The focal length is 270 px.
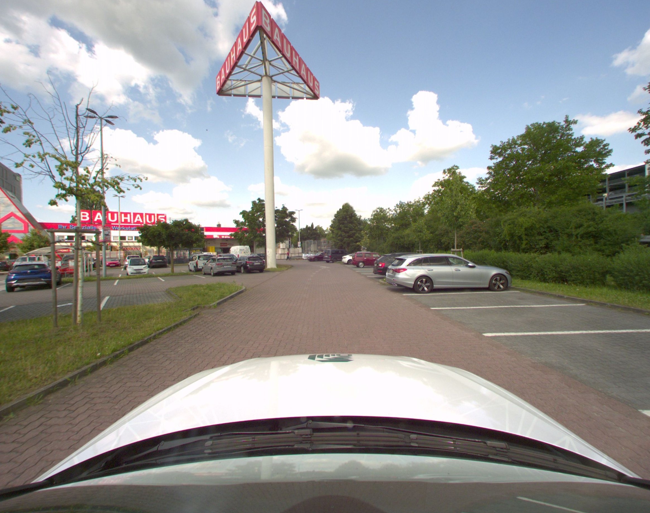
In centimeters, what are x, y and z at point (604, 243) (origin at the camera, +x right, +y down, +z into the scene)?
(1370, -64, 1321)

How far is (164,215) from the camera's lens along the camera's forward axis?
70297 mm

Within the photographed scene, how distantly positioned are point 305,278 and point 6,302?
12963mm

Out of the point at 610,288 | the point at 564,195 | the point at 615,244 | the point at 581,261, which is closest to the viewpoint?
the point at 610,288

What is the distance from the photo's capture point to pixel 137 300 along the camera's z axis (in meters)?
10.2

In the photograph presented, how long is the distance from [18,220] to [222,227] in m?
39.4

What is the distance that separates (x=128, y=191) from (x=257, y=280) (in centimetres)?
1078

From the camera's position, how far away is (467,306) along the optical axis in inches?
294

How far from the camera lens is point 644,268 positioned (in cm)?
766

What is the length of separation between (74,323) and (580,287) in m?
13.9

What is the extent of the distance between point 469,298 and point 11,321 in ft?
42.6

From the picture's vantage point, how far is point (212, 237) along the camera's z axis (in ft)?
226

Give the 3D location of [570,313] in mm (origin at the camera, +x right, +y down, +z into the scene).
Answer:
(5815, 1338, 6414)

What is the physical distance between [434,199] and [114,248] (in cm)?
6887

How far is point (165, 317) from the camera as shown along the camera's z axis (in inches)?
247

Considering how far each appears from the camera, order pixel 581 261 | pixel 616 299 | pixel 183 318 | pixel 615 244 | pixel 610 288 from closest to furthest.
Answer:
pixel 183 318 → pixel 616 299 → pixel 610 288 → pixel 581 261 → pixel 615 244

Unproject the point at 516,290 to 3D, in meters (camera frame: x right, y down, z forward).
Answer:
(7.13, 1.26, 10.05)

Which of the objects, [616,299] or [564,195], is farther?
[564,195]

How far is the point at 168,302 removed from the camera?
322 inches

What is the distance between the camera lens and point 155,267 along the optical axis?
120 feet

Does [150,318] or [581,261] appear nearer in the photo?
[150,318]

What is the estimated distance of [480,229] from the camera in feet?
70.9

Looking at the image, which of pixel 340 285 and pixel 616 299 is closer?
pixel 616 299
